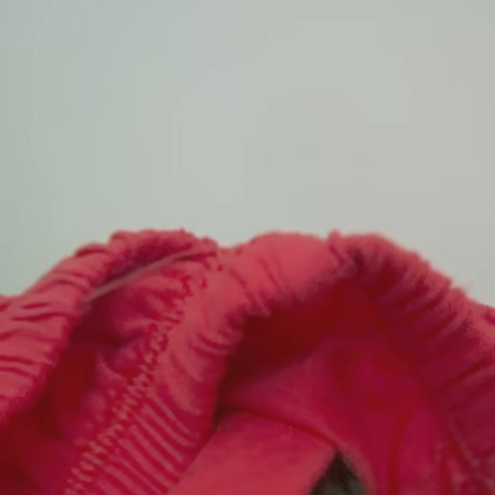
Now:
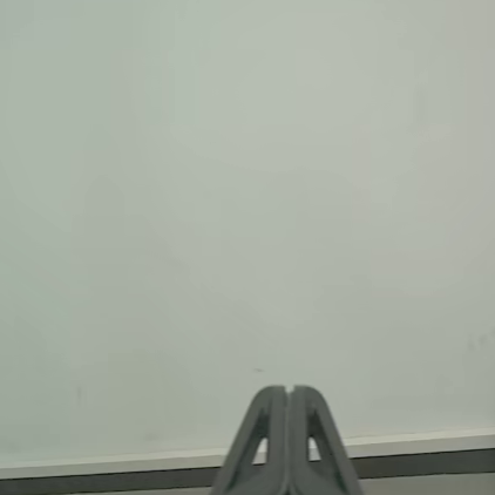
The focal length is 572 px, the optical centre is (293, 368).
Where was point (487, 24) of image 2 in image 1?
[349, 217]
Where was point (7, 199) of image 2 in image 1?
out of view
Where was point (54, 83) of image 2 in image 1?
out of view
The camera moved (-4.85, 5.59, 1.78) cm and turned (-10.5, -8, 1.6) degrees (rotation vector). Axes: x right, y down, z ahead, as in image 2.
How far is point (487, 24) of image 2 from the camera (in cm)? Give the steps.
Same point in image 1: (349, 217)
Lens distortion: too large to triangulate
Depth by eye ≈ 52.2 cm
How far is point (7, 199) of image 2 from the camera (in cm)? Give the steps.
Same point in image 1: out of view, so can't triangulate
Depth by eye ≈ 70.0 cm
